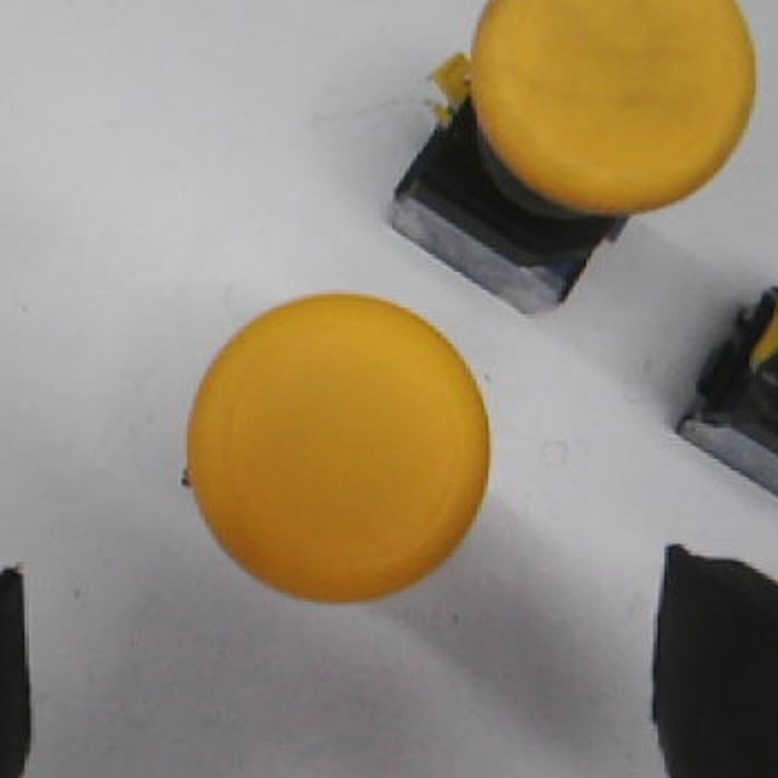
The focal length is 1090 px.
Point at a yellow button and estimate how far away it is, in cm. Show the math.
Position in the image: (335, 420)
Edges: (337, 295), (337, 600)
Size in pixels = 600 − 295 = 305 px
Physical size ≈ 3.8 cm
Depth = focal length × physical size ÷ size in pixels = 1090 × 3.8 ÷ 305 = 13.6 cm
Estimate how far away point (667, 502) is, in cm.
21.6
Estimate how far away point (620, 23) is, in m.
0.14
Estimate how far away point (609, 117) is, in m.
0.14
